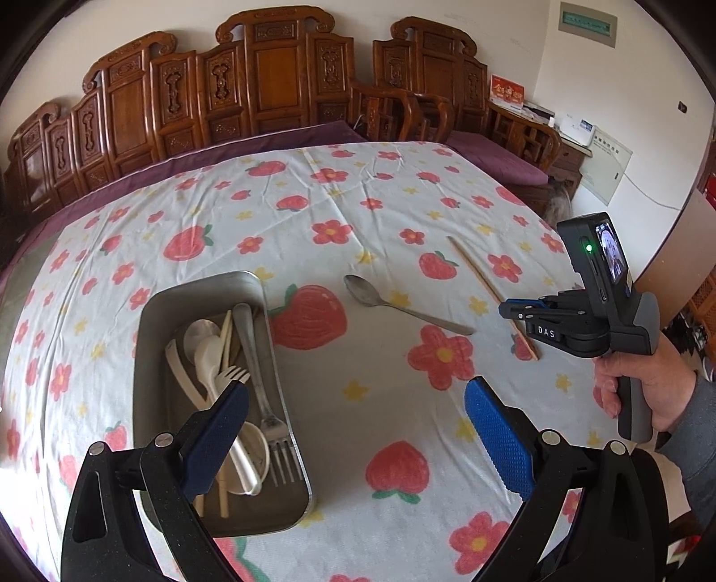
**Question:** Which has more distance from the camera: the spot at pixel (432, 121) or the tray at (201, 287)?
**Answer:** spot at pixel (432, 121)

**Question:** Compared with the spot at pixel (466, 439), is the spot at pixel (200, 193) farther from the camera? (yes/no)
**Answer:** Yes

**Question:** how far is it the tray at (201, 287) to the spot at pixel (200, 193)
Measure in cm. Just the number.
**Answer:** 31.3

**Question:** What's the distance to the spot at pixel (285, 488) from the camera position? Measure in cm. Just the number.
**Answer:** 16.9

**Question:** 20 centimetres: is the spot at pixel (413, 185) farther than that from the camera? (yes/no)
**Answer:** Yes

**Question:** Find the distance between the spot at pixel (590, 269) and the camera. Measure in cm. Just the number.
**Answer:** 14.5

